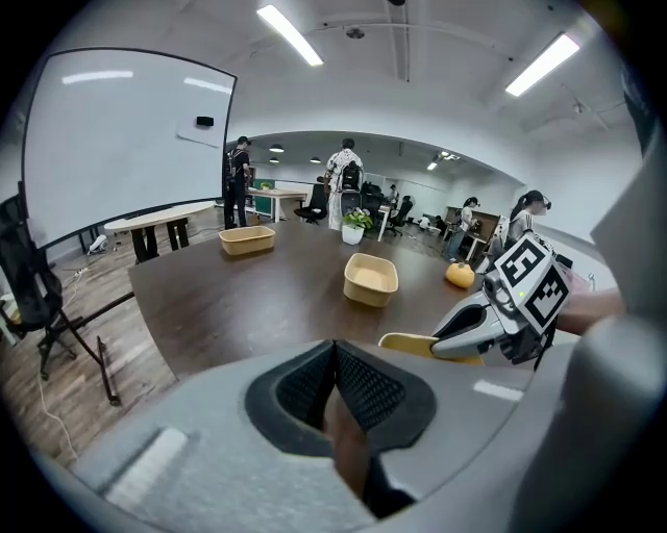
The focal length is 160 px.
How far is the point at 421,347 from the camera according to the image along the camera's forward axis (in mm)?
194

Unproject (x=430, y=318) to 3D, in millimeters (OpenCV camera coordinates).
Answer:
(215, 116, 300)

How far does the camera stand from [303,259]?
0.46m

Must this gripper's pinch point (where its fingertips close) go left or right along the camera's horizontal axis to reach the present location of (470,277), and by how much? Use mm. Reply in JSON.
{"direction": "right", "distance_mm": 446}

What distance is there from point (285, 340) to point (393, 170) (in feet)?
18.05

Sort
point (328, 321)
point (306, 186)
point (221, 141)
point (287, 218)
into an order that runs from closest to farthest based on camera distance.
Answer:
point (328, 321) → point (221, 141) → point (306, 186) → point (287, 218)

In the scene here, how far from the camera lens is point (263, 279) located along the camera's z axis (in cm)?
33.8

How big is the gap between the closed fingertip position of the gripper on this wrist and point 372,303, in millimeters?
216

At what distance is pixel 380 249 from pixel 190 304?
64.6 centimetres

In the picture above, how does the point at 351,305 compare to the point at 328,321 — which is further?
the point at 351,305

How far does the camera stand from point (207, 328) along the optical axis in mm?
197

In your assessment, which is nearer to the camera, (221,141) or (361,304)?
(361,304)

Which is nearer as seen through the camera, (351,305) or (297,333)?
(297,333)

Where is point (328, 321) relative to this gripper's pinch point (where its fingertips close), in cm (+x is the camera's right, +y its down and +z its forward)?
(-1.4, 4.4, 15.3)

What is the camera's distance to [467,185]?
142.52 inches

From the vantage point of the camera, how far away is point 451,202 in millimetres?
4048

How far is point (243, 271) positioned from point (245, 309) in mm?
135

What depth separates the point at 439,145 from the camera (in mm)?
2010

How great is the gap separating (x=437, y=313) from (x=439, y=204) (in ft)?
17.90

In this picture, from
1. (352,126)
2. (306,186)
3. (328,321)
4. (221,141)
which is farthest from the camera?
(306,186)

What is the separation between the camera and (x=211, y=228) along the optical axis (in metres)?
2.66

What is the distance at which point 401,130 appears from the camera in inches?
84.45

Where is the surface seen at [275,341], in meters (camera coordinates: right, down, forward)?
(-0.082, 0.113, 0.208)

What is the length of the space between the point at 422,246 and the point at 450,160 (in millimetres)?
2923

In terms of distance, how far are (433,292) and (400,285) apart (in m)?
0.10

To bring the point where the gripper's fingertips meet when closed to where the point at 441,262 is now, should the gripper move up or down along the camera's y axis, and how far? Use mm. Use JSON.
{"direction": "up", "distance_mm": 63}

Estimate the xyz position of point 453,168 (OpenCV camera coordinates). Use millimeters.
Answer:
(3689, -2948, 3603)
